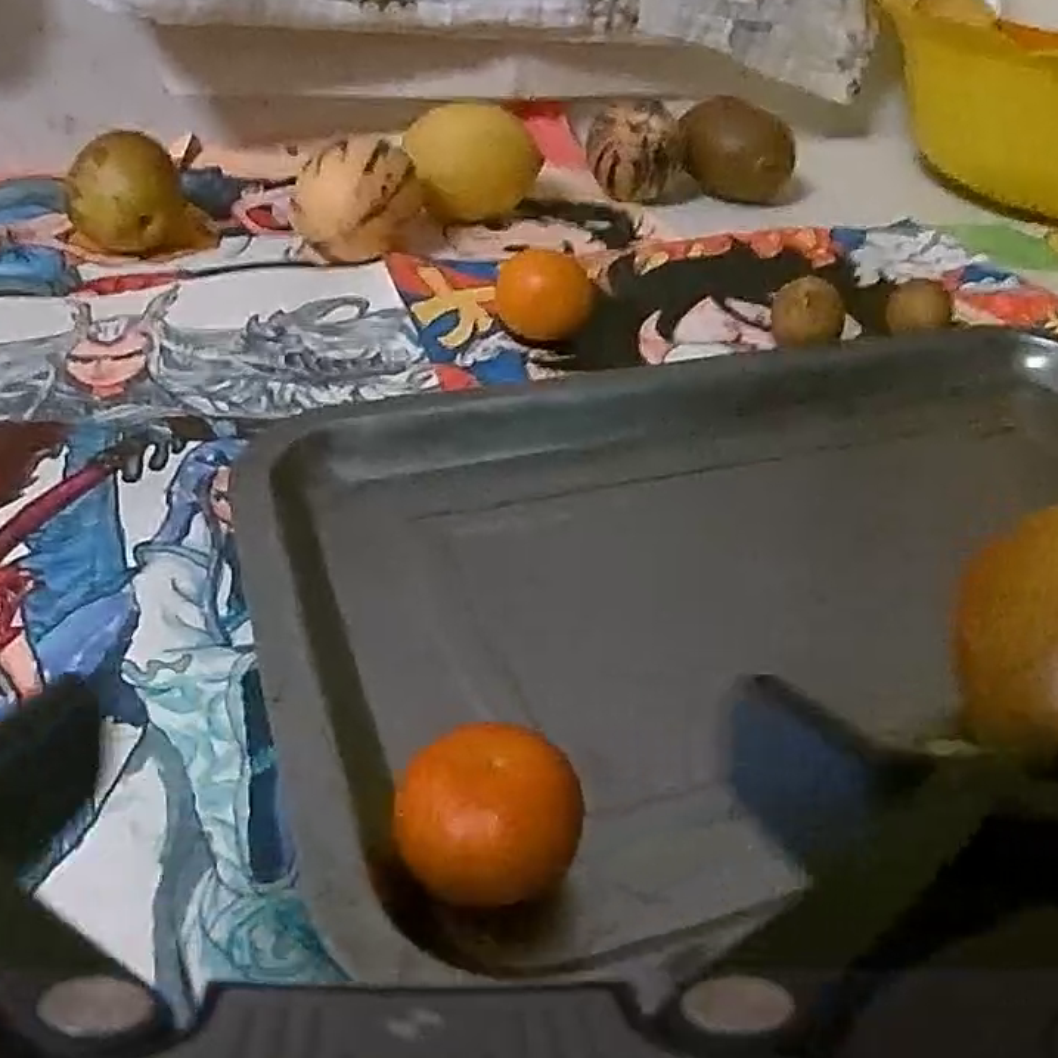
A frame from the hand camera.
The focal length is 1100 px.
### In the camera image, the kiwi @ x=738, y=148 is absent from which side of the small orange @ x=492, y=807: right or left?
left

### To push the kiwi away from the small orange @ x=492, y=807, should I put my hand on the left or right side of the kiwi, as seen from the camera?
left

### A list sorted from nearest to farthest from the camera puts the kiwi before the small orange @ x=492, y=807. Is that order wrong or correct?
wrong

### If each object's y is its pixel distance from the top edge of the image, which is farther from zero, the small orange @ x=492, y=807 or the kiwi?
the small orange

